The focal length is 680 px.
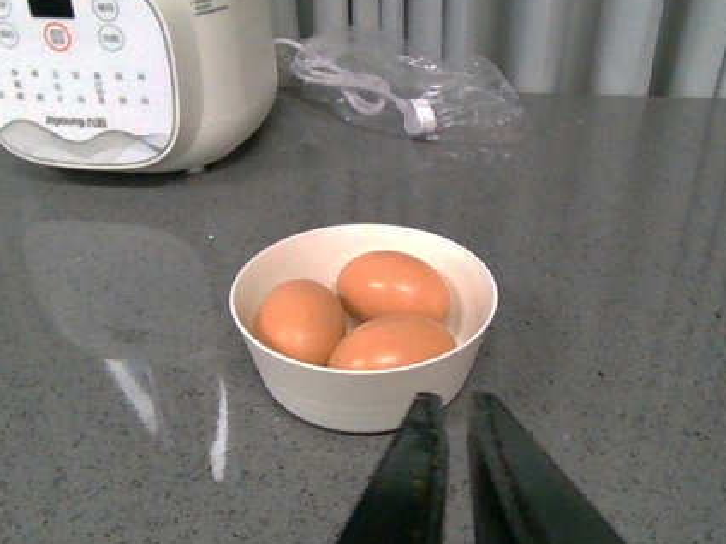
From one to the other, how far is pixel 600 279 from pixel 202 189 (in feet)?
0.963

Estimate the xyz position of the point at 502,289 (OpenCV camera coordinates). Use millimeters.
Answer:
(80, 10, 391)

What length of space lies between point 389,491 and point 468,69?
1.877 feet

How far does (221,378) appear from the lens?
1.073 ft

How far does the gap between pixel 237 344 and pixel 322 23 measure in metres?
0.459

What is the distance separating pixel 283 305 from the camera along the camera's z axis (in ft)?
1.001

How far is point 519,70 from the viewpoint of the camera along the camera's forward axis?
72.7cm

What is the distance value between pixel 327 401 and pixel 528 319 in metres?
0.140

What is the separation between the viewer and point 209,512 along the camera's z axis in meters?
0.261

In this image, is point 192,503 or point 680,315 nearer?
point 192,503

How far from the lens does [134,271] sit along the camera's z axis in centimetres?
41.4

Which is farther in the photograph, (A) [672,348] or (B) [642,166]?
(B) [642,166]

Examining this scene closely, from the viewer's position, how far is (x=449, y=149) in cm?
58.4

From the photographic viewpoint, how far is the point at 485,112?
0.582 metres

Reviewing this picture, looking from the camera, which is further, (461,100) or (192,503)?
(461,100)

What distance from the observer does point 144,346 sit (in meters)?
0.350

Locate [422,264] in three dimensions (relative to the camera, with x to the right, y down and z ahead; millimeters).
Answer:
(29, -4, 336)

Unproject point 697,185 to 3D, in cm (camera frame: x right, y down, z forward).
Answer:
(25.8, -6.7, 51.4)

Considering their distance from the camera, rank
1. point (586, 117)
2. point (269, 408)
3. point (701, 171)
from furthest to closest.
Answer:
point (586, 117)
point (701, 171)
point (269, 408)

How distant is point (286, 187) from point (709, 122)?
41.6 cm

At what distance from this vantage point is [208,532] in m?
0.254

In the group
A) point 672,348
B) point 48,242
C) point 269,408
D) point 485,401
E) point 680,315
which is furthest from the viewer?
point 48,242

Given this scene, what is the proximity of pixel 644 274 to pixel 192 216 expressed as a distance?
299 mm
